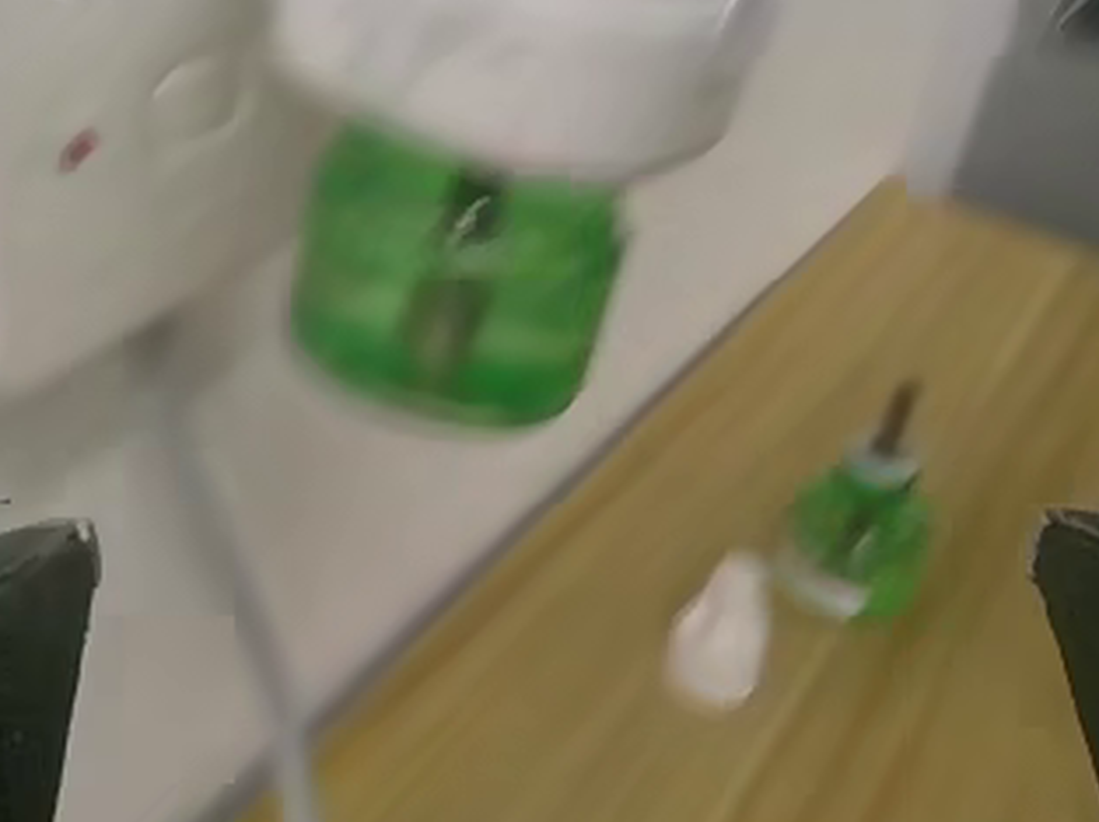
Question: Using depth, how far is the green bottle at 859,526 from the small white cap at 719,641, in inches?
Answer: 2.4 inches.

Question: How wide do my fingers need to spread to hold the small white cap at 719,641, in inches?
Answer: 1.0 inches.

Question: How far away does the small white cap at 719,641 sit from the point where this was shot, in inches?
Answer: 15.4 inches.

